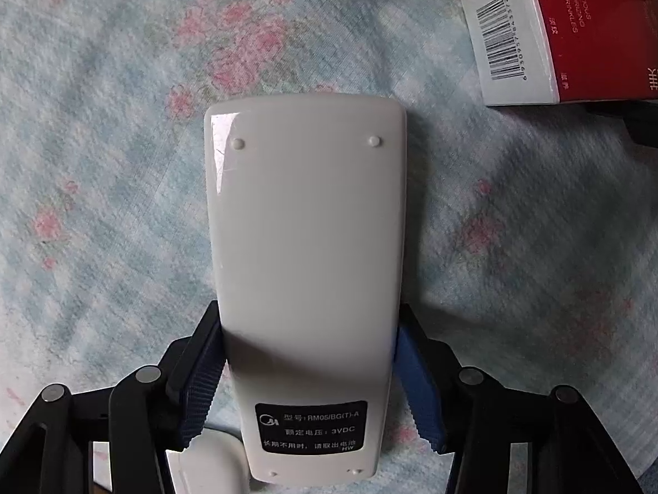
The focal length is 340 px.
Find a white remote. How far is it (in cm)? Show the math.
Pixel: (306, 261)
Opposite edges: (216, 296), (399, 298)
Apparent size = √((399 − 216)² + (298 − 296)²) = 183 px
True size ≈ 5.4 cm
Distance from the camera = focal length × true size ÷ apparent size = 340 × 5.4 ÷ 183 = 10.0 cm
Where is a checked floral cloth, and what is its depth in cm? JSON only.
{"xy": [34, 133], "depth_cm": 9.9}
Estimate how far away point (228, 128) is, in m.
0.086
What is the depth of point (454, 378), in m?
0.077
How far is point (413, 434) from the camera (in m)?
0.136
